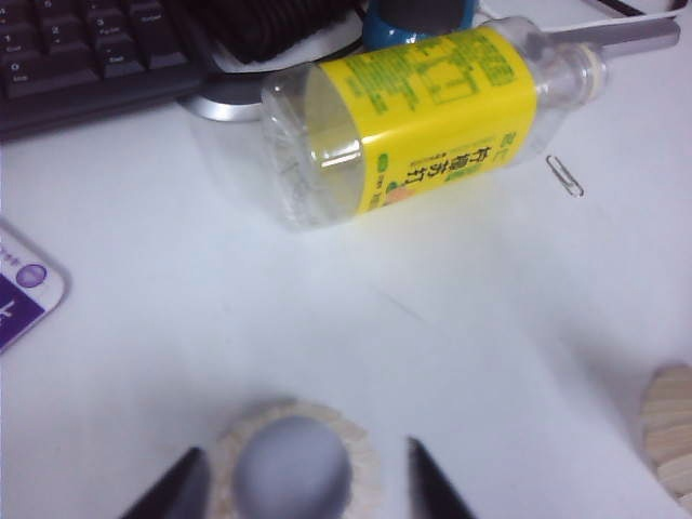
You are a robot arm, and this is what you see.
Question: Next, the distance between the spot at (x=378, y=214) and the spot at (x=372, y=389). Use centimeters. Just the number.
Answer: 8.3

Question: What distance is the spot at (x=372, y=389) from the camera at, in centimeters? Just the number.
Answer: 19.3

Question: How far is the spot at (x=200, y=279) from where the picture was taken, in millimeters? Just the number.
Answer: 205

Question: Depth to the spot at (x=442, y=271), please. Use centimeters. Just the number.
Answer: 22.3

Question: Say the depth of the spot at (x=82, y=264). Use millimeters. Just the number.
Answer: 201

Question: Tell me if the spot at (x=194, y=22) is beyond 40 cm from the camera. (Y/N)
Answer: N

